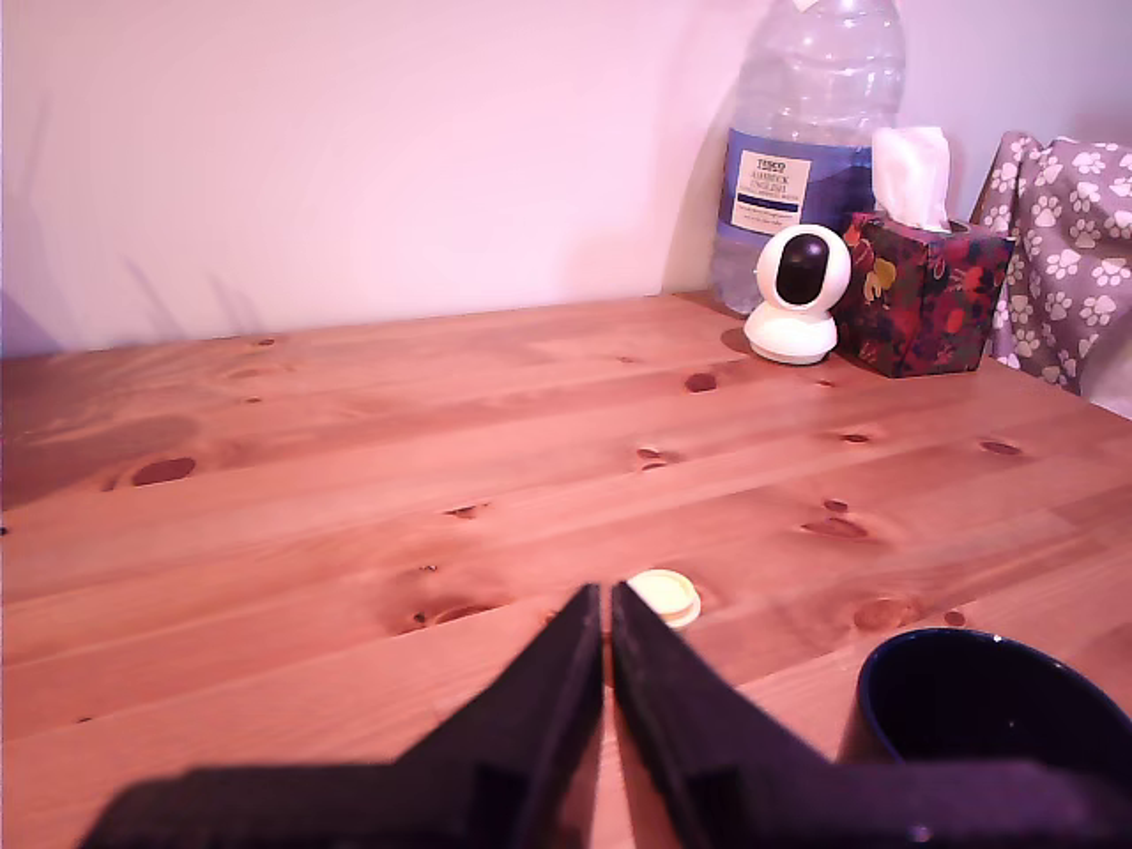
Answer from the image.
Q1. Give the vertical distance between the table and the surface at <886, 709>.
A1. roughly 6.8cm

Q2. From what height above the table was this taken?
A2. roughly 27.8cm

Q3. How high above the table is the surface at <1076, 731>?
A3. roughly 8.1cm

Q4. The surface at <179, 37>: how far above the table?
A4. roughly 23.1cm

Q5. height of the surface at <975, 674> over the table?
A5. roughly 8.0cm

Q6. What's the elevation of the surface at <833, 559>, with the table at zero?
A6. roughly 0.0cm

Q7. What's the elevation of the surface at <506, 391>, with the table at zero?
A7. roughly 0.0cm

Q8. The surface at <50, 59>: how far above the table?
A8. roughly 21.5cm

